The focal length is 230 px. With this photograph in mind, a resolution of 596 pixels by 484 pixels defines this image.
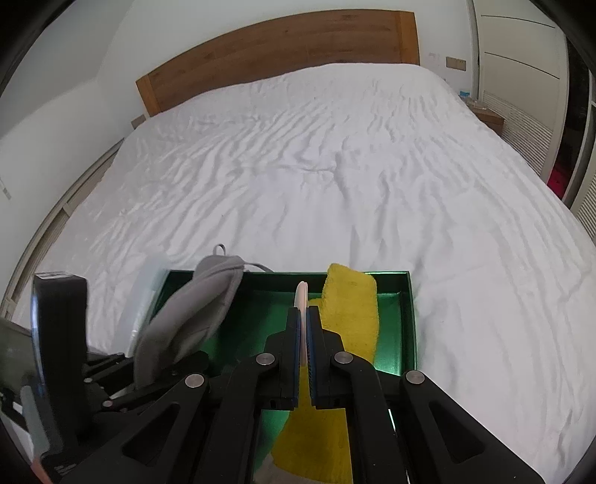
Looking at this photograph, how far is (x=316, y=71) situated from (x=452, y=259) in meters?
0.915

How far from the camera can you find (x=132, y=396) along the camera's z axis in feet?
0.308

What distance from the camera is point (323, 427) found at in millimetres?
111

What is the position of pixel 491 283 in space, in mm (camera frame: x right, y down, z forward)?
(189, 30, 170)

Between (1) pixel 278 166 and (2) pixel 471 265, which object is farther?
(1) pixel 278 166

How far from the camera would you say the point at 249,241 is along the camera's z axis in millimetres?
278

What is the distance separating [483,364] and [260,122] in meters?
0.752

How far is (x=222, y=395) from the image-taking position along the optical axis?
63 millimetres

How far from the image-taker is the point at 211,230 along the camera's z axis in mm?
308

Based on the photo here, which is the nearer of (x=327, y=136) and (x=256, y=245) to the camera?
(x=256, y=245)

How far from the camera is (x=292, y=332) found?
3.77 inches

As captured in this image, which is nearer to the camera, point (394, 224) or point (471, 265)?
point (471, 265)

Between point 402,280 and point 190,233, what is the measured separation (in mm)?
286

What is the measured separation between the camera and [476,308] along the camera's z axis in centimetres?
16.2

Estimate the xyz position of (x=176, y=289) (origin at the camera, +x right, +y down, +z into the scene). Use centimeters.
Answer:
(-15.6, 4.5, 26.0)

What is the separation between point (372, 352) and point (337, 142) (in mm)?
399

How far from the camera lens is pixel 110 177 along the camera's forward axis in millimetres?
715
